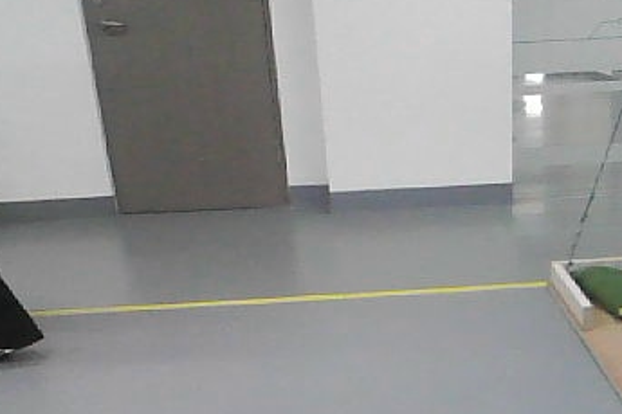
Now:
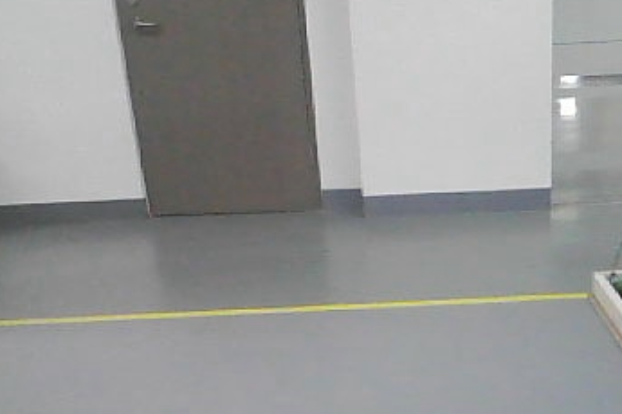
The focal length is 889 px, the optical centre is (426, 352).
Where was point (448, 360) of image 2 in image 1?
[412, 346]
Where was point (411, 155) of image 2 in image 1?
[377, 152]
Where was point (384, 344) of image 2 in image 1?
[351, 332]
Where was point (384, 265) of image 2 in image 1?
[351, 258]
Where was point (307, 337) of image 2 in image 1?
[276, 326]
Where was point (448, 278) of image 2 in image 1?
[412, 269]
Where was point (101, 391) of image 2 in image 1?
[76, 380]
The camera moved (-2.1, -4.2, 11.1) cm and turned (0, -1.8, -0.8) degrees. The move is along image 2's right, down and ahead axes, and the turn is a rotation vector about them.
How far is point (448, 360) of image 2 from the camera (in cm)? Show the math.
Match in image 1: (412, 346)
Lens distortion: small
Corrected for the turn = (412, 346) rotated by (0, 1.8, 0.8) degrees = (440, 346)
Parallax in y = 346 - 360 = -14 px
Pixels from centre = 346 - 352 = -6 px
Depth = (focal length * move down - pixels from centre * move ahead) / parallax = (889 * (-4.2) - (-6) * 11.1) / (-14) = (-3733.8 - (-66.6)) / (-14) = -3667.2 / (-14) = 261.9 cm
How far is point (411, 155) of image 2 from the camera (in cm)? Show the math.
Match in image 1: (377, 152)
Lens distortion: small
Corrected for the turn = (377, 152) rotated by (0, 1.8, 0.8) degrees = (408, 152)
Parallax in x = 408 - 411 = -3 px, too small to triangulate
Estimated depth ~ 437.1 cm
